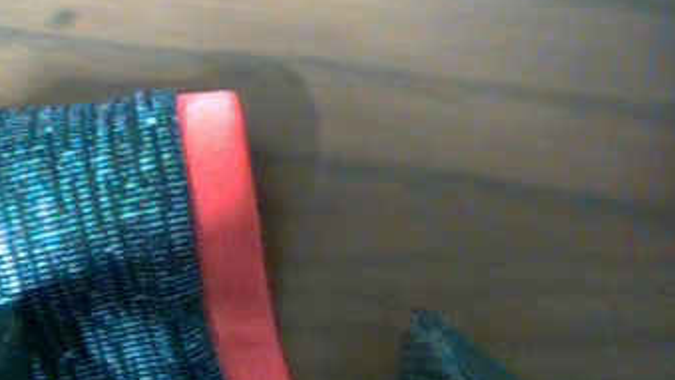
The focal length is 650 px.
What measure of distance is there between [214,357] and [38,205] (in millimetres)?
36

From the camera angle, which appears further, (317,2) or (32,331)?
(317,2)

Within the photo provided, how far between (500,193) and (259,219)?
0.039 meters

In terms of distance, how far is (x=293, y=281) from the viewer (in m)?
0.109

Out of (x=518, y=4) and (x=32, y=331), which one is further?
(x=518, y=4)

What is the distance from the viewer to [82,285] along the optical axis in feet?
0.314

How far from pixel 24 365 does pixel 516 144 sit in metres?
0.080

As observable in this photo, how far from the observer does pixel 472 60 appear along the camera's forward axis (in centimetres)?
11.4

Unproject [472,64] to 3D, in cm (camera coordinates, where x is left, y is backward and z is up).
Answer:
(-2.2, -11.4, 2.1)

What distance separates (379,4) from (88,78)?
5.7cm

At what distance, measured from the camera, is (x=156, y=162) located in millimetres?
96

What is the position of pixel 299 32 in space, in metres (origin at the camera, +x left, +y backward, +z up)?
(0.007, -0.118, 0.029)

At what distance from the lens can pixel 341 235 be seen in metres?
0.110

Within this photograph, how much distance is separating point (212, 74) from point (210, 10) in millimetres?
13

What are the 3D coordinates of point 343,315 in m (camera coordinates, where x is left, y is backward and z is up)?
(0.000, -0.107, -0.020)

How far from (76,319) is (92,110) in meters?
0.033

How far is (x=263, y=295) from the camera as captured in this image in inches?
4.03

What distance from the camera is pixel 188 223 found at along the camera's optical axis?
0.098m

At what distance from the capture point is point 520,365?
0.104m

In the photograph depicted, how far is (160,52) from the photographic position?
4.69 inches
